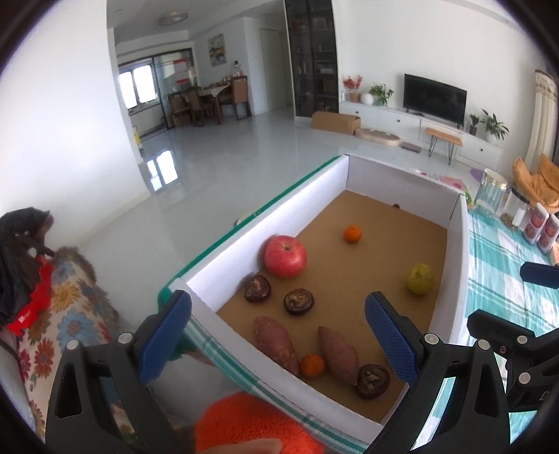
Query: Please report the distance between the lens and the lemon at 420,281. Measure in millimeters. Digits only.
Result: 271
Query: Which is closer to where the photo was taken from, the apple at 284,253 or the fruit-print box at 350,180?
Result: apple
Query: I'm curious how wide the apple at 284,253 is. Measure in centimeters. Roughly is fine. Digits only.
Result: 6
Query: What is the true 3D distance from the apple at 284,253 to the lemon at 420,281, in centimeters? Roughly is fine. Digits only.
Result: 22
